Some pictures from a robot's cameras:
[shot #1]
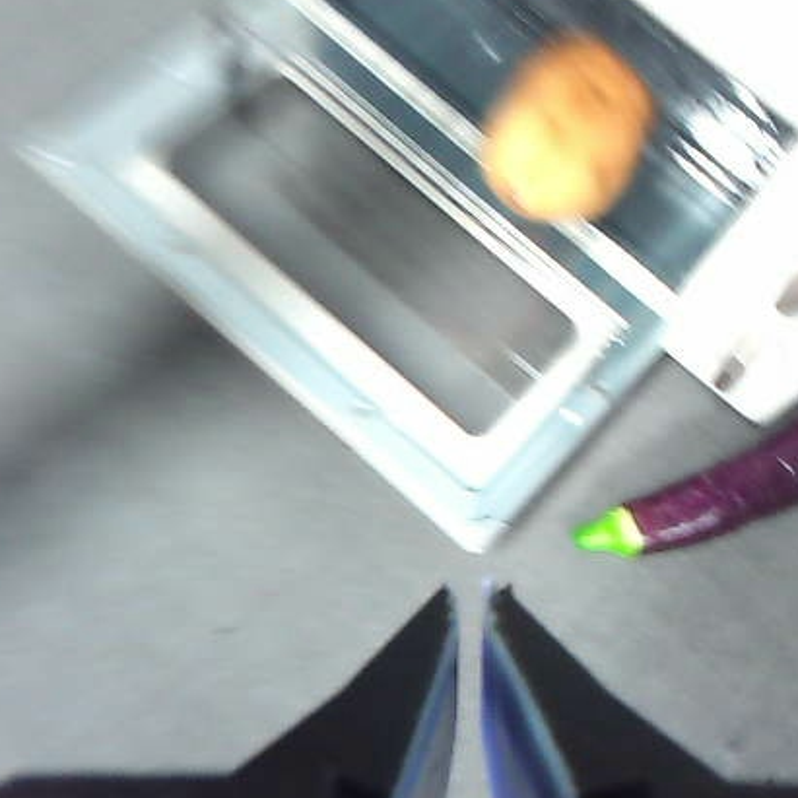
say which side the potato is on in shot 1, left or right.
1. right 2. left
1

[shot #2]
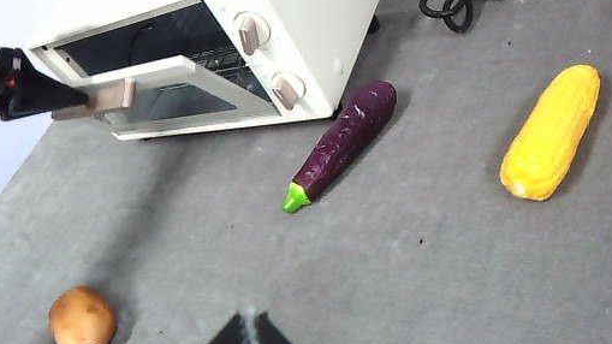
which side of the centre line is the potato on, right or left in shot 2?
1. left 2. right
1

